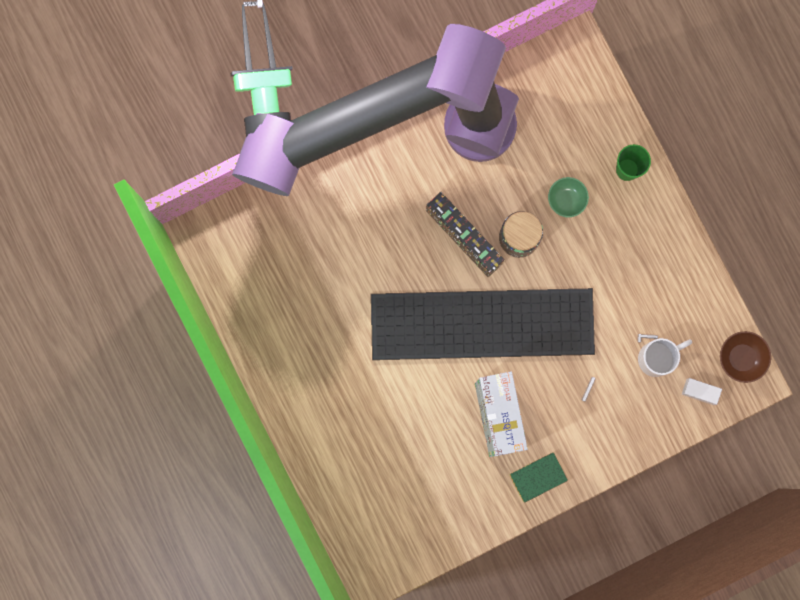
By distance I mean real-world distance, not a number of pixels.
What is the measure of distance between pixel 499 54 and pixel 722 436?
1.45 meters

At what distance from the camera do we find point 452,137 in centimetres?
356.9

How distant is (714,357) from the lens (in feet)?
11.95

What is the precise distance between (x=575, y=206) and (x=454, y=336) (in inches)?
13.80

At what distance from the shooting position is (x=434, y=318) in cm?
363.3

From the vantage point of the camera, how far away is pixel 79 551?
4.28 meters

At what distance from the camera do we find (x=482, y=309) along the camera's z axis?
363.5cm

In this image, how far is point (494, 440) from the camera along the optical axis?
3396 mm

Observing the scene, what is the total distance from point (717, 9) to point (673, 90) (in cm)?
22.1

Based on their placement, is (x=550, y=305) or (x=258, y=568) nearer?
(x=550, y=305)

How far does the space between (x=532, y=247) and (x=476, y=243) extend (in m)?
0.11

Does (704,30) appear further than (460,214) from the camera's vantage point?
Yes

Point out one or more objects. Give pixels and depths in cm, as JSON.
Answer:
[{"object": "bowl", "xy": [745, 357], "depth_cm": 363.7}, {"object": "keyboard", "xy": [482, 324], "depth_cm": 363.2}]

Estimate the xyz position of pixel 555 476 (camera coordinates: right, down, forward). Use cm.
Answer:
(30.0, 34.0, 359.5)

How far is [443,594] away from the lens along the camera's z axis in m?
4.27

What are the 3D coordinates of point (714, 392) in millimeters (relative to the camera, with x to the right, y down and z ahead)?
(606, 178, 3595)

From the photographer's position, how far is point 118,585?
14.023ft

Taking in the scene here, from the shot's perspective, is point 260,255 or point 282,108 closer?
point 260,255
